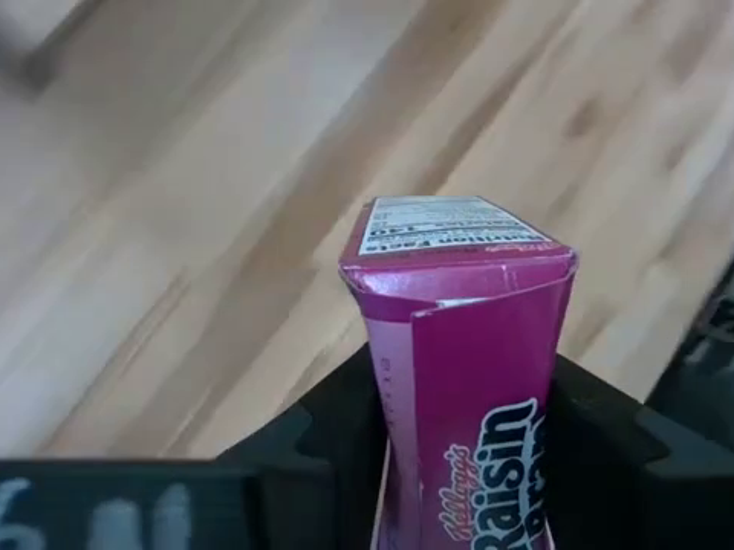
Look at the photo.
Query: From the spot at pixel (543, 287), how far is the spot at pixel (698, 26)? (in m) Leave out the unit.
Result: 0.497
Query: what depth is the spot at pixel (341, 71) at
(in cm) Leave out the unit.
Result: 31.1
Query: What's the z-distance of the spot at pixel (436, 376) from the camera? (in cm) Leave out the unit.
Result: 7.3
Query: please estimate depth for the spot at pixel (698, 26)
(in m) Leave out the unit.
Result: 0.419
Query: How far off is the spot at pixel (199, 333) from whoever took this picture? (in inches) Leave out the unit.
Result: 12.1
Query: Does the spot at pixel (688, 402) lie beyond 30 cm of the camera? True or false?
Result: True
